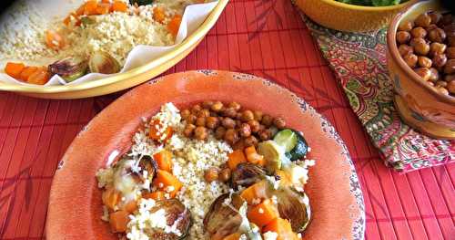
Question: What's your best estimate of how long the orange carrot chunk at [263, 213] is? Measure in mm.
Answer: 22 millimeters

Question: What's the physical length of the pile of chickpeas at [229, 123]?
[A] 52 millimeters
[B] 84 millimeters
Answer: B

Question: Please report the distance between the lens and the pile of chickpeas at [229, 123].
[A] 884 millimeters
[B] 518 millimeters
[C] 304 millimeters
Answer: B

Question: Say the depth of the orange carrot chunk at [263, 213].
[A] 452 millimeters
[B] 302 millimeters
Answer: A

